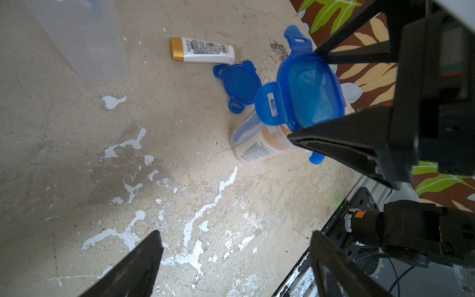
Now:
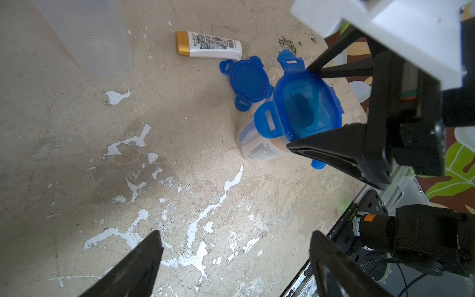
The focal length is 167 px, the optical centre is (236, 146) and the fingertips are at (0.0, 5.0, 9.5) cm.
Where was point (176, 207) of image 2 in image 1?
[172, 207]
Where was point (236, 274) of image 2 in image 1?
[231, 271]
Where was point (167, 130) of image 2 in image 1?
[163, 133]
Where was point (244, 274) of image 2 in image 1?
[239, 271]
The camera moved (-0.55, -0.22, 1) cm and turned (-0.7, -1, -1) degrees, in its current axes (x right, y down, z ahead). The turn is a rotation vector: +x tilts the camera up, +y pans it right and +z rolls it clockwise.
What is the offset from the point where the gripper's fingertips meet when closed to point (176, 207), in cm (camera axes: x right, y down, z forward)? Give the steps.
In image 1: (172, 207)
Lens distortion: small
Corrected for the turn = (172, 207) rotated by (0.7, 1, 1) degrees = (175, 203)
Parallax in y = 203 − 207 = -4 px, too small to triangulate
Estimated depth ≈ 24.1 cm
Right of the camera ≈ -8.7 cm
Down from the camera ≈ 8.2 cm
Offset = (right, down, depth) − fingertips = (-8.7, 8.2, 24.1) − (0.0, 5.0, 9.5) = (-8.7, 3.2, 14.6) cm
Between the fingers? no
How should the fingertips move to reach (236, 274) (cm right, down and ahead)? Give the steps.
In image 1: (231, 271)
Lens distortion: small
Corrected for the turn = (231, 271) rotated by (0.7, 1, 1) degrees = (232, 268)
Parallax in y = 268 − 274 = -6 px, too small to triangulate
Estimated depth ≈ 25.2 cm
Right of the camera ≈ 0.0 cm
Down from the camera ≈ 18.0 cm
Offset = (right, down, depth) − fingertips = (0.0, 18.0, 25.2) − (0.0, 5.0, 9.5) = (0.0, 13.0, 15.7) cm
Between the fingers? no
